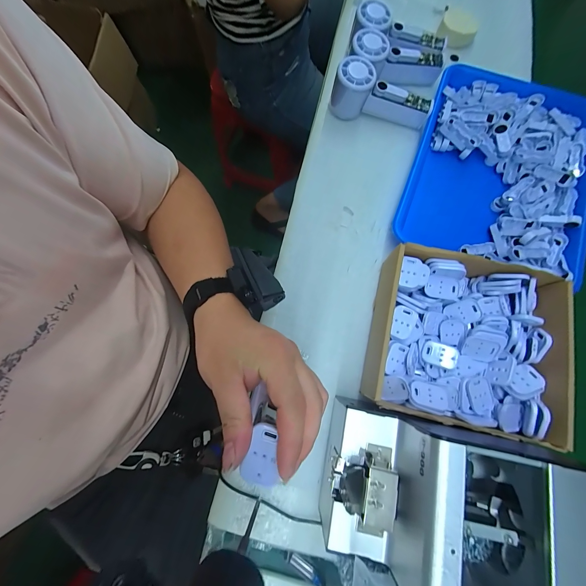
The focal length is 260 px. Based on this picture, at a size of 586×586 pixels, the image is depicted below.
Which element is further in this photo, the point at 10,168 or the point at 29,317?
the point at 29,317

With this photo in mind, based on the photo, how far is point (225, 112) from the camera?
2.903ft

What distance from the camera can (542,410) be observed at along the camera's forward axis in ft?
0.92

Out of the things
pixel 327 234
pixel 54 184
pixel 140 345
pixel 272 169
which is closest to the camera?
pixel 54 184

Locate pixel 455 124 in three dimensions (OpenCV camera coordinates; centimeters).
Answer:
(24.2, -25.0, 39.4)

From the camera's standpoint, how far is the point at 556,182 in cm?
37.8

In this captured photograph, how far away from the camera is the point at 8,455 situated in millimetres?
195

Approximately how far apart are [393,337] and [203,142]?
1.41 m

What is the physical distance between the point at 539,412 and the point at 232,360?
32.5cm

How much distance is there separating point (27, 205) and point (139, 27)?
4.935 ft

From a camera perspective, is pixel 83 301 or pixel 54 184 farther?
pixel 83 301

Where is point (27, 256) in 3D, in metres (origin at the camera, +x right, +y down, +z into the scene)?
(-0.185, -0.025, 0.184)

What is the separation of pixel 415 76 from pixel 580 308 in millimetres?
756

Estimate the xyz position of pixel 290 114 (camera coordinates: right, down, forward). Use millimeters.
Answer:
(-6, -493, 729)

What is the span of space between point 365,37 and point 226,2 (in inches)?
14.52

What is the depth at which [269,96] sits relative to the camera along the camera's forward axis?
2.241 ft

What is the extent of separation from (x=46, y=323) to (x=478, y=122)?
23.01 inches

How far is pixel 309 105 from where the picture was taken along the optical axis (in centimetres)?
72.7

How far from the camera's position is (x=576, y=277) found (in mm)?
352

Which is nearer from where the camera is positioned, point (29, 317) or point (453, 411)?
point (29, 317)

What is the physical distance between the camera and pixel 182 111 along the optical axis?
1.26m

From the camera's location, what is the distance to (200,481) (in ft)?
1.33

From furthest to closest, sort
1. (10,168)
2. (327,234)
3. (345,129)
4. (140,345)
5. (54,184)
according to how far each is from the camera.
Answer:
(345,129)
(327,234)
(140,345)
(54,184)
(10,168)
